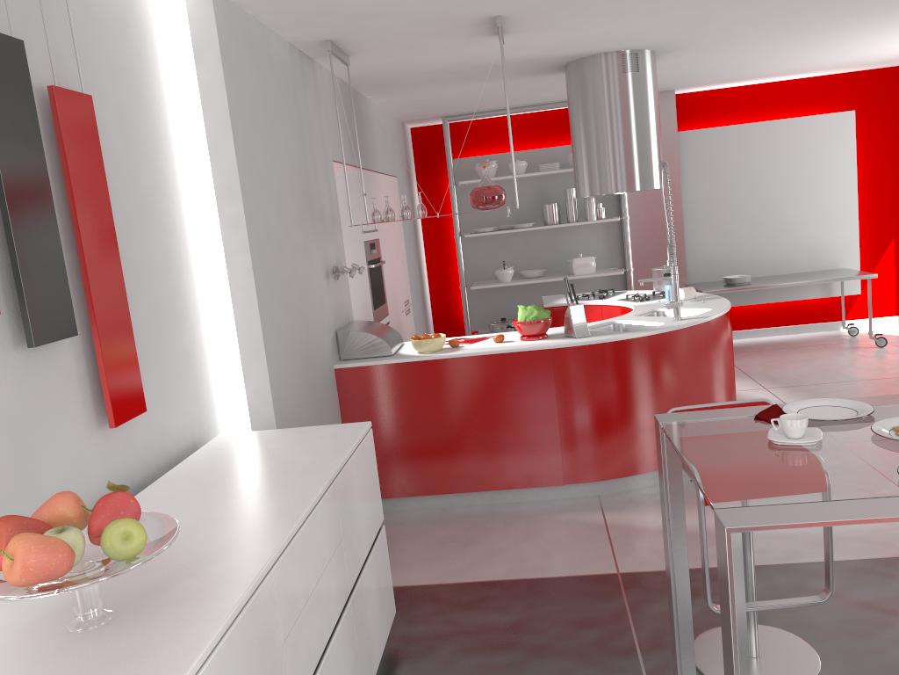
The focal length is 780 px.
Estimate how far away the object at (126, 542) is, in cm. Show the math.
Endpoints: (100, 540), (147, 540)
Real size: about 9.2 cm
Apparent size = 147 - 100 = 47 px
Distance from the camera = focal length * real size / apparent size = 780 * 9.2 / 47 = 152.7 cm
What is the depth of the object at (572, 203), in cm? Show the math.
Endpoints: (570, 188), (572, 222)
Real size: about 33.9 cm
Apparent size = sqrt((572 - 570)^2 + (222 - 188)^2) = 34 px
Distance from the camera = focal length * real size / apparent size = 780 * 33.9 / 34 = 777.7 cm
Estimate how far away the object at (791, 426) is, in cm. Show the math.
Endpoints: (770, 422), (808, 422)
Real size: about 8.9 cm
Apparent size = 808 - 770 = 38 px
Distance from the camera = focal length * real size / apparent size = 780 * 8.9 / 38 = 182.7 cm
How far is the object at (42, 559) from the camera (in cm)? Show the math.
Endpoints: (2, 558), (74, 558)
Real size: about 13.5 cm
Apparent size = 74 - 2 = 72 px
Distance from the camera = focal length * real size / apparent size = 780 * 13.5 / 72 = 146.2 cm
